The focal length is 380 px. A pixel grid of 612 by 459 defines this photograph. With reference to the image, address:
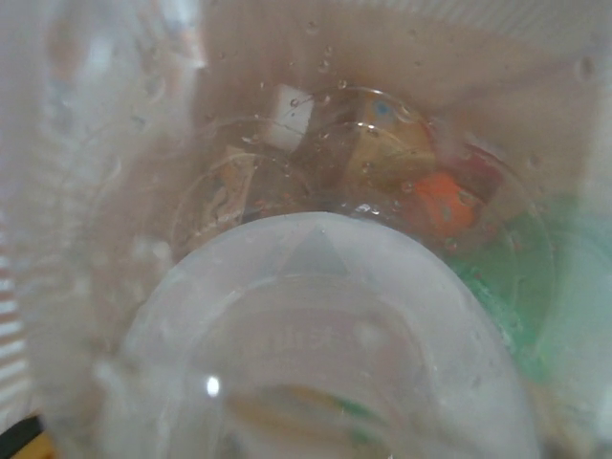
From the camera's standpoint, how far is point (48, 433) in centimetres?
5.9

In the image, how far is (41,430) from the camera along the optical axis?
60mm

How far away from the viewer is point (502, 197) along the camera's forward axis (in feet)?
0.447

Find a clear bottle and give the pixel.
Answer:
(316, 335)
